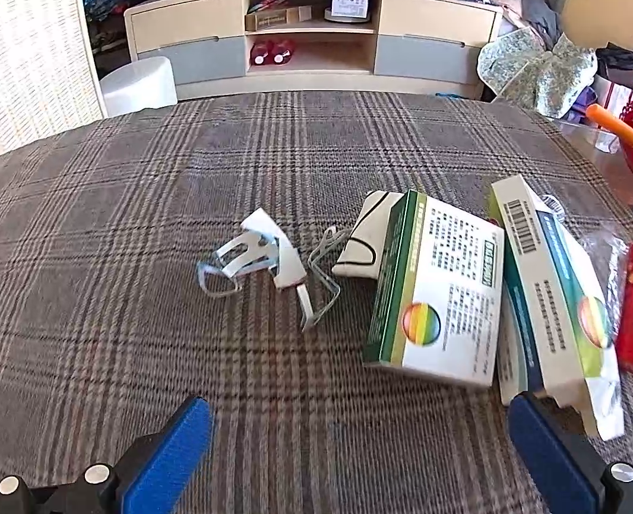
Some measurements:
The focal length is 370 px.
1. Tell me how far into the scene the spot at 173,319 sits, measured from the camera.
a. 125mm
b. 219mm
b
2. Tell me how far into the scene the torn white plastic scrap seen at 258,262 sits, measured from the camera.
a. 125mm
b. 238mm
b
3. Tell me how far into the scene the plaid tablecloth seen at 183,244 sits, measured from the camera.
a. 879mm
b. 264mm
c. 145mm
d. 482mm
b
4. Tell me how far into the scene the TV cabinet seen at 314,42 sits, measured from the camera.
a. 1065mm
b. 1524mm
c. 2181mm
b
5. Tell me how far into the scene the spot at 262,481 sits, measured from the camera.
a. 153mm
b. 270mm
a
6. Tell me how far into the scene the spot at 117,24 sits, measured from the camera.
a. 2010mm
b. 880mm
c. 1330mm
c
